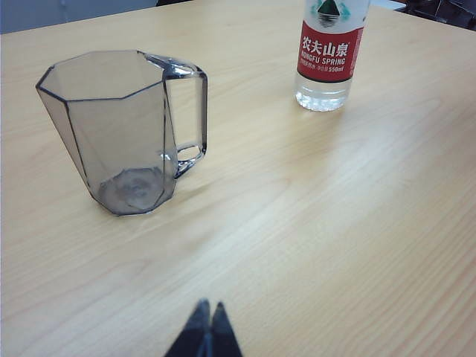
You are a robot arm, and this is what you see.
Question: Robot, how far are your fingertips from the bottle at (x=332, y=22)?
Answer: ~32 cm

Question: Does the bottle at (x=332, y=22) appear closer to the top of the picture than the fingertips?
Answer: yes

